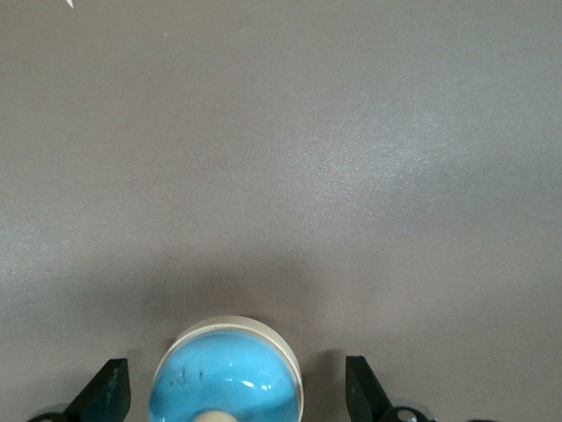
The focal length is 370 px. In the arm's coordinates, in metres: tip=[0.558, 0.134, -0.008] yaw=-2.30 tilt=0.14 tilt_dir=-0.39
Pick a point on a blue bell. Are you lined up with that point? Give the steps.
Blue bell: pixel (226, 400)
Spot straight below the gripper: (237, 364)
Error right in the picture ≈ 0.000 m
Error up in the picture ≈ 0.000 m
Picture right, in the arm's axes = (cos(yaw), sin(yaw)) = (cos(-2.30), sin(-2.30)) = (-0.666, -0.746)
Picture up, in the arm's axes = (-sin(yaw), cos(yaw)) = (0.746, -0.666)
Move = error right * picture right + error up * picture up = 0.000 * (-0.666, -0.746) + 0.000 * (0.746, -0.666) = (0.000, 0.000) m
New position = tip + move = (0.558, 0.134) + (0.000, 0.000) = (0.558, 0.134) m
Length of the move = sqrt(0.000^2 + 0.000^2) = 0.000 m
Lined up (within 0.02 m)? 0.000 < 0.02, so yes
